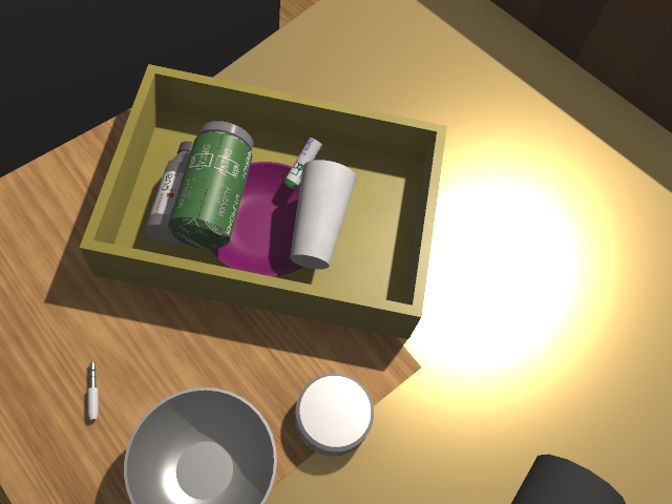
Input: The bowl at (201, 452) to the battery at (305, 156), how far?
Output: 14.4in
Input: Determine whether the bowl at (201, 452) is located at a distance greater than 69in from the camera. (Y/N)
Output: N
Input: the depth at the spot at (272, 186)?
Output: 36.2in
